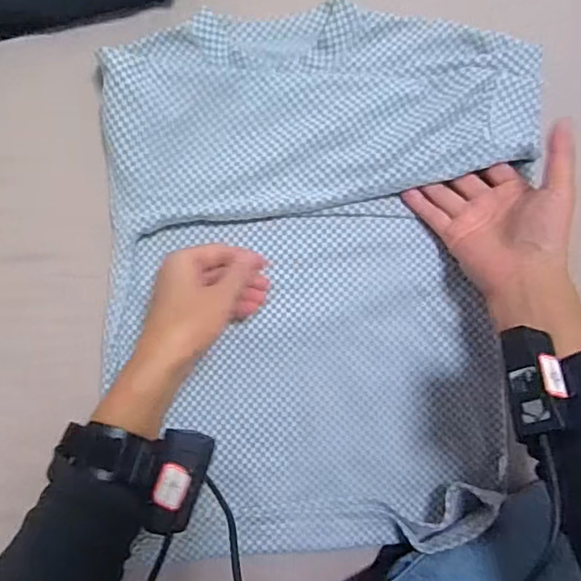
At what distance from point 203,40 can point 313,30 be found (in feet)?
0.315

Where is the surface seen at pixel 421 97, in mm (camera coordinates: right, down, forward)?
(110, -163, 526)

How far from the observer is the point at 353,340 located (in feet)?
1.702

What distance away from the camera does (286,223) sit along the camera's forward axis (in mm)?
523

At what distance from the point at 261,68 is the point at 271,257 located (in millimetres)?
165

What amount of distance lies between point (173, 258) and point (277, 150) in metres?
0.149

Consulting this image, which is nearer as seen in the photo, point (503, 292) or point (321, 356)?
point (503, 292)

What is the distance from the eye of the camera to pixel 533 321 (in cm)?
43.4

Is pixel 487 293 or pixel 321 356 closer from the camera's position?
pixel 487 293

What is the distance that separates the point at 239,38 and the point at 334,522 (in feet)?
1.423

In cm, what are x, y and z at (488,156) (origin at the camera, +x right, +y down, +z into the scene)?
(16.1, -10.9, 50.9)

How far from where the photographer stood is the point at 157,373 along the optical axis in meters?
0.389

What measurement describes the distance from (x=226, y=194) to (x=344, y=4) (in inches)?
7.48

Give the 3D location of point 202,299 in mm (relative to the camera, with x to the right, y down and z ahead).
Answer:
(-64, 7, 418)

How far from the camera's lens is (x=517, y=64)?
0.530m

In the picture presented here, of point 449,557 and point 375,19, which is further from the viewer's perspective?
point 375,19

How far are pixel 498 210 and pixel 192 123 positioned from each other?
265 mm

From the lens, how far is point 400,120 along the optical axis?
0.523 meters

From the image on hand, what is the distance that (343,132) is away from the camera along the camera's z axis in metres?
0.524

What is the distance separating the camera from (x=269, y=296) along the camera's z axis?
0.518 m

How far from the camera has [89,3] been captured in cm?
53.1
